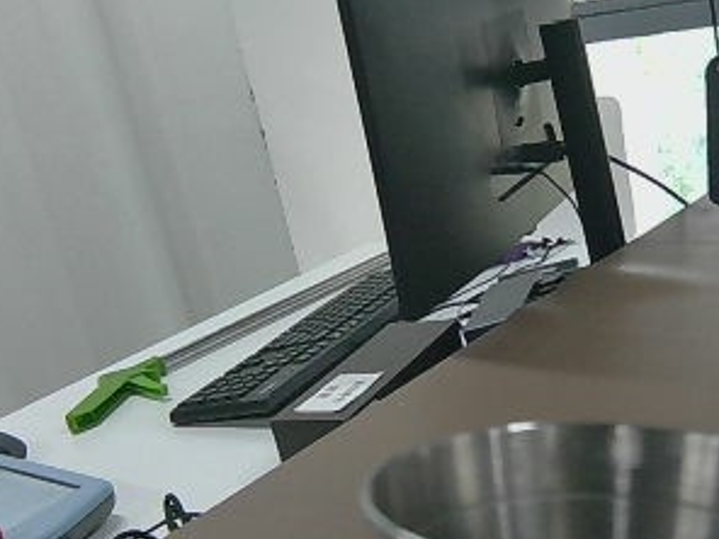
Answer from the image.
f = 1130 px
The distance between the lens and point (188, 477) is 108.1 centimeters.
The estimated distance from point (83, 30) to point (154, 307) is 64.2 centimeters.
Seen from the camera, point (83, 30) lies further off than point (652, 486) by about 239.6 centimeters.
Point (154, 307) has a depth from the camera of 271.1 centimeters.
